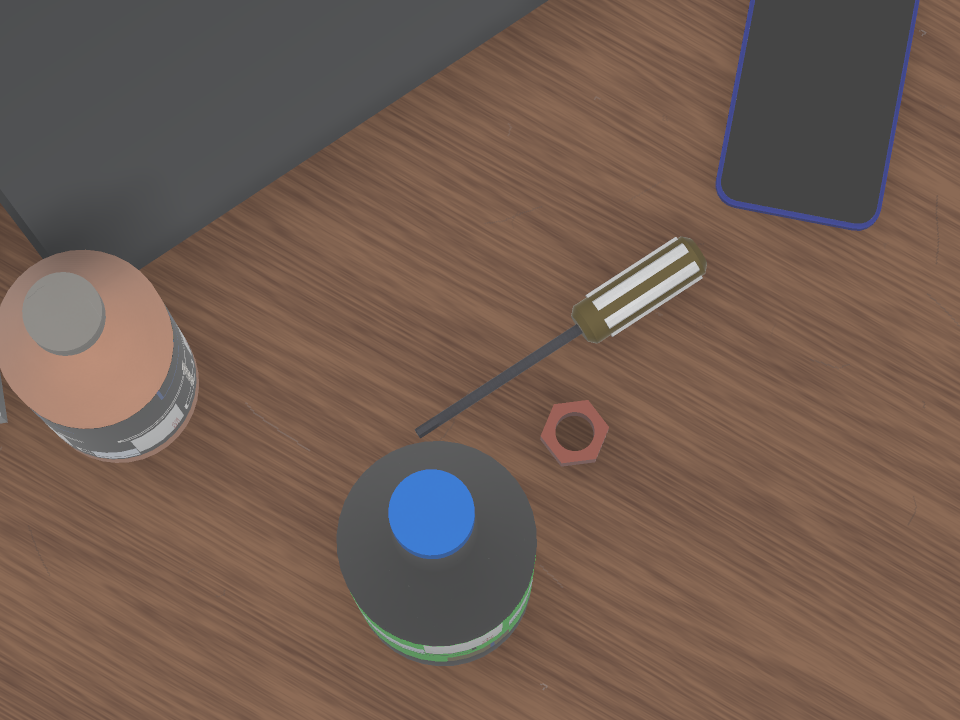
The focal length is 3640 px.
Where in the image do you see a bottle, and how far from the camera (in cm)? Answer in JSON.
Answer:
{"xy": [438, 551], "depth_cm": 126.0}

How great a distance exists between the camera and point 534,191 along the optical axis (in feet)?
5.194

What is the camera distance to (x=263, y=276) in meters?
1.578

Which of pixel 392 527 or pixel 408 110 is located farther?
pixel 408 110

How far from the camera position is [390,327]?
62.02 inches

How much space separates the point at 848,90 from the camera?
5.184 ft

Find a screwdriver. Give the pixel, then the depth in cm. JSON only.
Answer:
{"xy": [605, 311], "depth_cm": 155.6}

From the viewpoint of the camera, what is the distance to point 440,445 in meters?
1.376

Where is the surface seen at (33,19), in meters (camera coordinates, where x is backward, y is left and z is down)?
(-1.136, 0.139, -0.106)

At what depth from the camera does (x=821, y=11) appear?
1.585 m

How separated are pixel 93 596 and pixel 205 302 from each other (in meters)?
0.136

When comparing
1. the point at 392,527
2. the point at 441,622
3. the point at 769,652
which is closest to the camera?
the point at 392,527

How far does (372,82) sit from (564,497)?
7.78 inches

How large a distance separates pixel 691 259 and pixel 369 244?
0.141m

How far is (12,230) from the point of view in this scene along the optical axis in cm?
158.2

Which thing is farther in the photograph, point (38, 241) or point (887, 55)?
point (887, 55)

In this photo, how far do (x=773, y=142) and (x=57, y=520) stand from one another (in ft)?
1.148

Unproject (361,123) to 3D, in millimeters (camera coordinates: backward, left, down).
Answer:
(-1587, 52, -103)

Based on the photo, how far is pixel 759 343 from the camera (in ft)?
5.163
